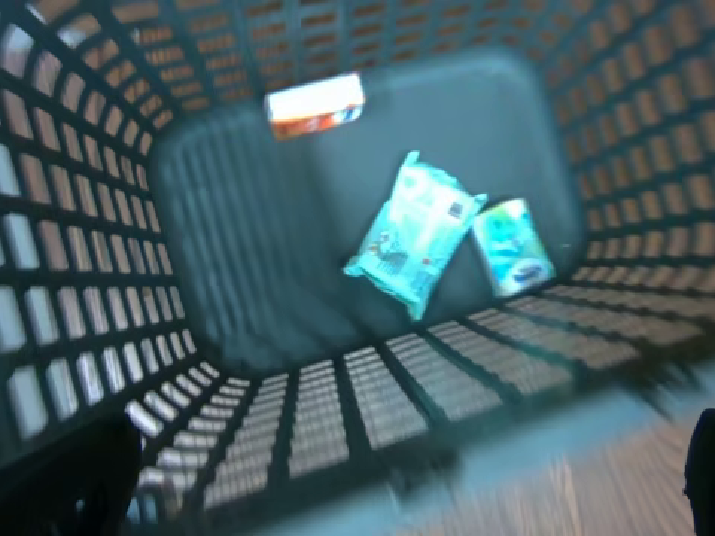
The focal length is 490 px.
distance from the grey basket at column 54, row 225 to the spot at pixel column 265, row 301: 184 millimeters
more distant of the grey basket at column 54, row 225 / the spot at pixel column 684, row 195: The spot at pixel column 684, row 195
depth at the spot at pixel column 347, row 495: 175 millimeters
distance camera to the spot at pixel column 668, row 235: 332 millimeters
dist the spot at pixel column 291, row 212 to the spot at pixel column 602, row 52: 279 millimeters
